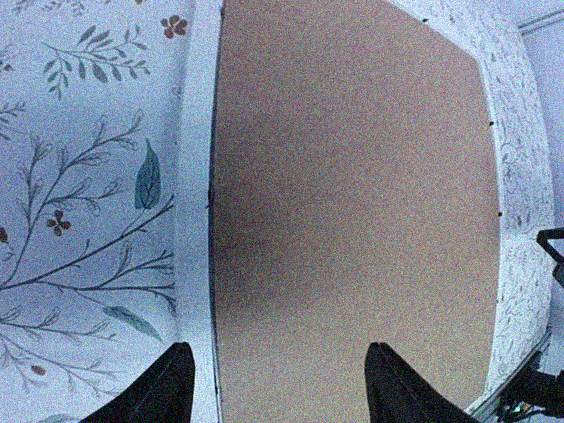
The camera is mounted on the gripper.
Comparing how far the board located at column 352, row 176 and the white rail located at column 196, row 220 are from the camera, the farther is the board.
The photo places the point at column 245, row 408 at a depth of 14.5 cm.
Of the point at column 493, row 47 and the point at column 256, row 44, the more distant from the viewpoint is the point at column 493, row 47.
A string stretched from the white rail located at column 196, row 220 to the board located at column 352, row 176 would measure 9.5 cm.
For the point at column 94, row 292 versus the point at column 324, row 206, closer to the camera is the point at column 94, row 292.
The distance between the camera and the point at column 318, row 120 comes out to 18.2 cm.
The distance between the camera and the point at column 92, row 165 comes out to 12.6 cm.
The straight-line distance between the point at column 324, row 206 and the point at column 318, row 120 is 5.6 cm.
